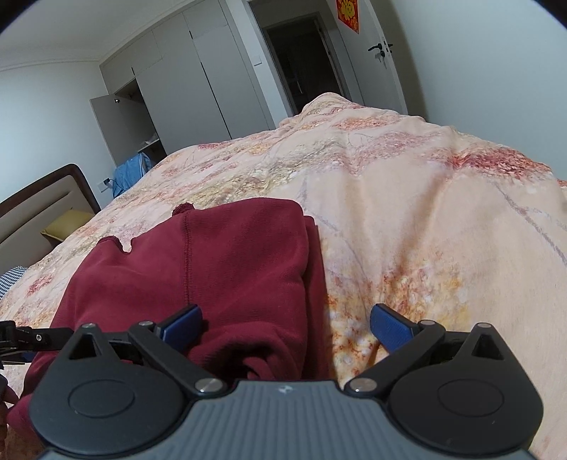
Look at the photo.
camera distance: point (413, 60) less than point (122, 309)? No
Please tell me the depth of point (172, 174) as seen from the camera. Tell me briefly. Point (172, 174) sits 136 cm from the camera.
Work out how far point (265, 249) is from point (122, 309). Tell me briefly. Taking depth into account, point (265, 249) and point (122, 309) are 11 cm apart.
What distance separates point (165, 72) from the camera? Tell me briefly. Point (165, 72) sits 226 cm from the camera.
Guess how far point (265, 249) is from the lens. Tell me briefly. The distance between the lens and point (265, 249) is 17 cm.
